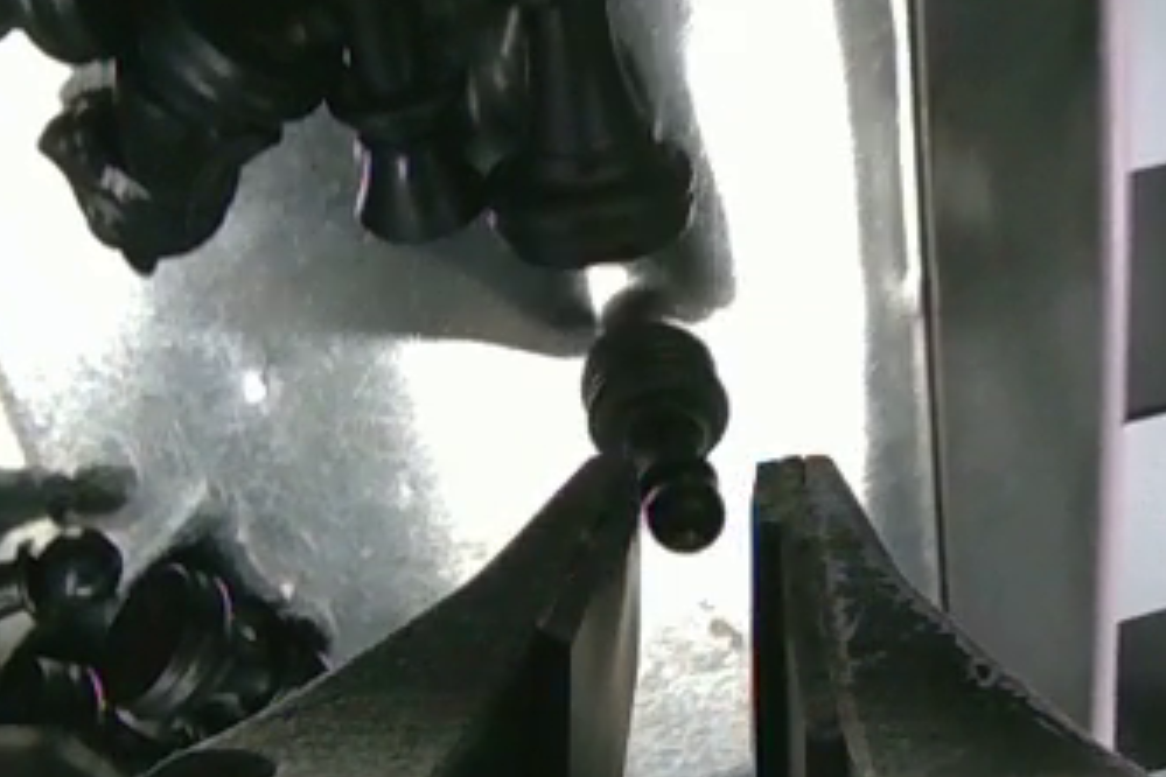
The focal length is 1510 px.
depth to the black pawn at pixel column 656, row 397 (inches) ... 6.0
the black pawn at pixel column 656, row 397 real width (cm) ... 1.3
